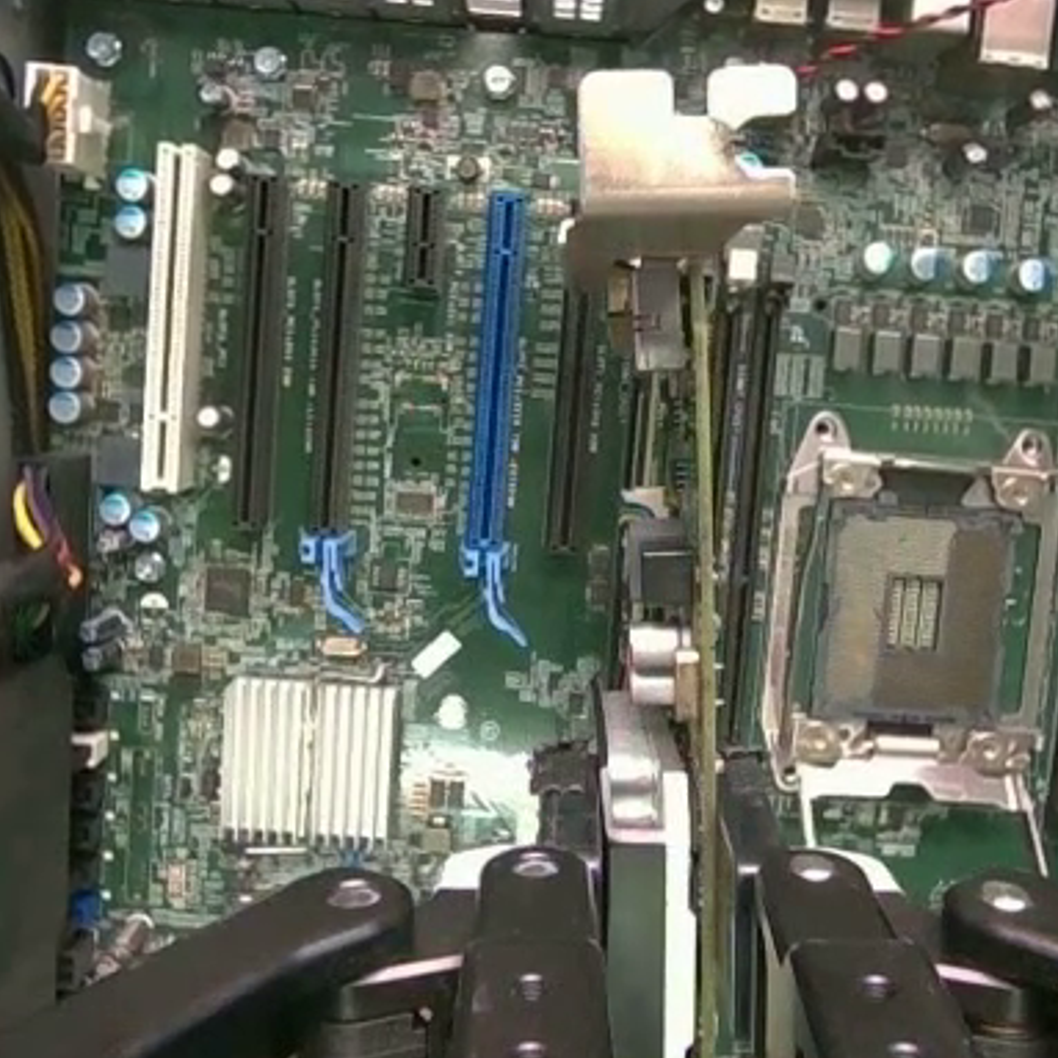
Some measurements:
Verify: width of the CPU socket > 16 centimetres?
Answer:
no
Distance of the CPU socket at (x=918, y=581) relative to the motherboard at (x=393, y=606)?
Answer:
14.0 centimetres
